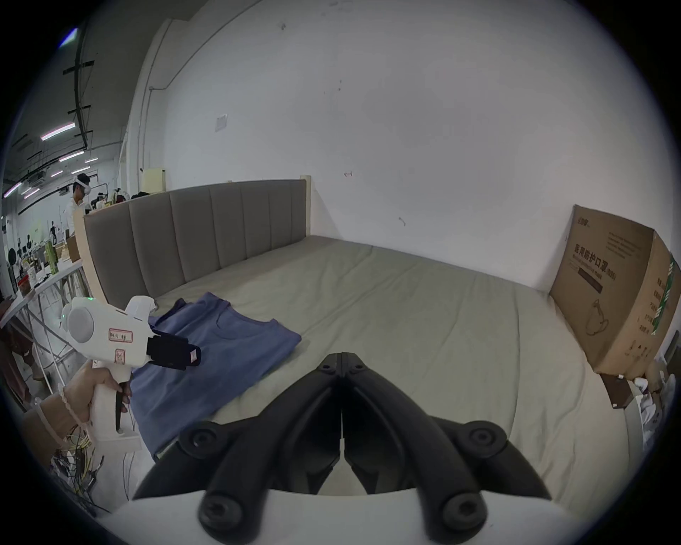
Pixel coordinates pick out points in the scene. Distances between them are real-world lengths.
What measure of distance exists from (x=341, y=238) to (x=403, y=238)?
38.1 cm

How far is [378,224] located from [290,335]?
2.691 ft

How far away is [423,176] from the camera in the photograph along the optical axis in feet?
2.84

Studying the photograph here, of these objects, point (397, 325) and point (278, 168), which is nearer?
point (397, 325)

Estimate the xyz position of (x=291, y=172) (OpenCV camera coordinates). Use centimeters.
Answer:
(-32.7, -67.0, 121.1)

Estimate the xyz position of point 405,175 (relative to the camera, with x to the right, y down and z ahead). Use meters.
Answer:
(0.326, -0.491, 0.907)

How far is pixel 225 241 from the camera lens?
0.75 meters

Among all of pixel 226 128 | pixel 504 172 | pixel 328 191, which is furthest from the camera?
pixel 226 128

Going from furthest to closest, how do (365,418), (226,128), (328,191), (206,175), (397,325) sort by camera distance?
(206,175), (226,128), (328,191), (397,325), (365,418)

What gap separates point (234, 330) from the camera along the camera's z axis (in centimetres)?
43.9

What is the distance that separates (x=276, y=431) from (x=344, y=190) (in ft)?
3.83

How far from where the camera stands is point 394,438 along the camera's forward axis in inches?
1.94

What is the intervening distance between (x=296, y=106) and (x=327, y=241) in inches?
37.21

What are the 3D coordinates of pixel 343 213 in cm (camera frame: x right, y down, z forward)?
(2.0, -35.1, 114.8)

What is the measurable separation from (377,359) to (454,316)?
0.30m

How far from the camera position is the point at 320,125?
998 mm

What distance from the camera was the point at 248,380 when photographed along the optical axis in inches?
12.60

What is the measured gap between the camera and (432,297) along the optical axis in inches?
24.92

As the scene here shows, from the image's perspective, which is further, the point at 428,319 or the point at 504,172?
the point at 504,172

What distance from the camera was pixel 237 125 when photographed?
1.27 meters

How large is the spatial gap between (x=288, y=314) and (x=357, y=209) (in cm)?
78.6

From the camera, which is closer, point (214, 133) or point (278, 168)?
point (278, 168)

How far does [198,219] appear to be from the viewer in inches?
24.32
